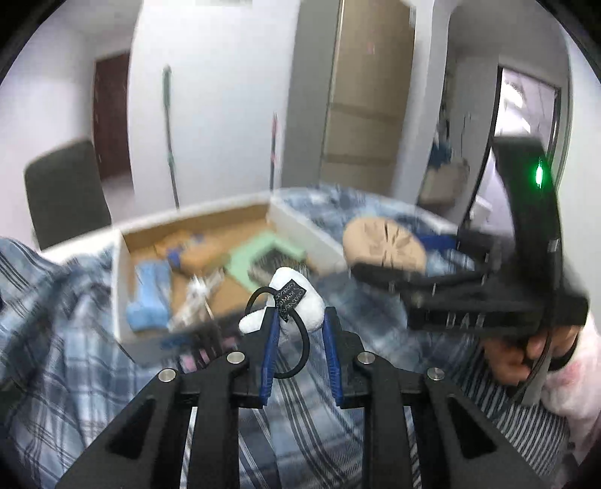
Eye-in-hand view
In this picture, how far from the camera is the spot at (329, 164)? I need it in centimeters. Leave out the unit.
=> 105.6
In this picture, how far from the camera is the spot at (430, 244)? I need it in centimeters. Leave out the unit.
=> 19.5
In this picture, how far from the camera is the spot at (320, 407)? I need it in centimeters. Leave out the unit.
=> 15.1
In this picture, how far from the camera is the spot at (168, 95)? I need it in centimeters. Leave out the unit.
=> 86.6
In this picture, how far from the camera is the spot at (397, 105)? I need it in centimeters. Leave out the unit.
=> 99.0
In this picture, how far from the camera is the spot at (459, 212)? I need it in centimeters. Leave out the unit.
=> 212.7
